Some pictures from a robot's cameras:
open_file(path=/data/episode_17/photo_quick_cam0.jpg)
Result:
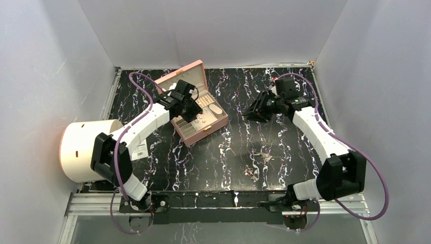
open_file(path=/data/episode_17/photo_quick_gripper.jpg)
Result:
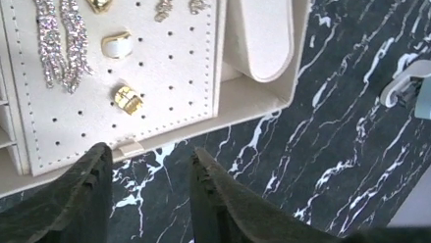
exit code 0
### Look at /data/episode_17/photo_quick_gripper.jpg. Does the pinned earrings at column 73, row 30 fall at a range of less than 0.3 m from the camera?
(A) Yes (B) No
A

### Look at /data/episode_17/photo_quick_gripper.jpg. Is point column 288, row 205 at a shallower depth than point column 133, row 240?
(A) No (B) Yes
A

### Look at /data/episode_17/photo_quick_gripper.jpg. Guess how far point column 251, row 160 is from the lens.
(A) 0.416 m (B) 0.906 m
A

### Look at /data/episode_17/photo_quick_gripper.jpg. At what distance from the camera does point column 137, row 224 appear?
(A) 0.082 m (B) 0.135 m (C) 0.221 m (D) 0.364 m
D

